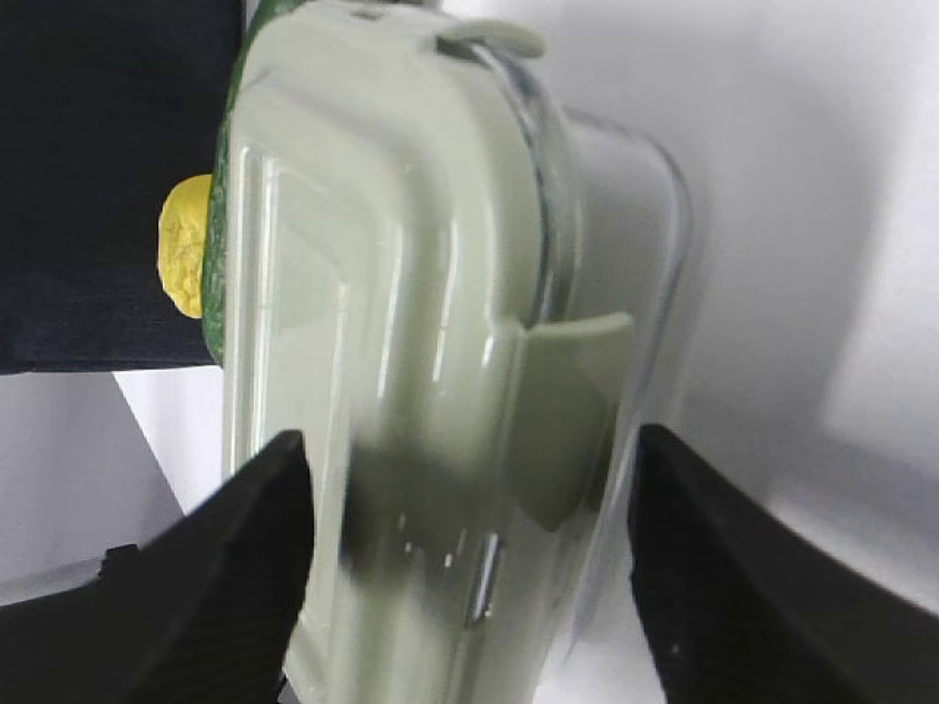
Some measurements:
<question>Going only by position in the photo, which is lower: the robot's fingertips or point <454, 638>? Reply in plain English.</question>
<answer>In the photo, point <454, 638> appears lower than the robot's fingertips.</answer>
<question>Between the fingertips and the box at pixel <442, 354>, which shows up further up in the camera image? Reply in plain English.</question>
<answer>The box at pixel <442, 354> is further up in the camera image.</answer>
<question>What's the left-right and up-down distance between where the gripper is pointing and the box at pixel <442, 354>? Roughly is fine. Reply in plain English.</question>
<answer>The offset is 3 mm left and 31 mm up.</answer>
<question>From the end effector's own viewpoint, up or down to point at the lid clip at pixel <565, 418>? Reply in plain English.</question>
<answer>It's up.</answer>
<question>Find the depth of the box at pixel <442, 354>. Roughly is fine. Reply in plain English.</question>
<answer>It's about 95 mm away.</answer>
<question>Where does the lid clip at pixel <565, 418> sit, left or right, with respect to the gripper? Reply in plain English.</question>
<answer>Right, as far as I can tell.</answer>
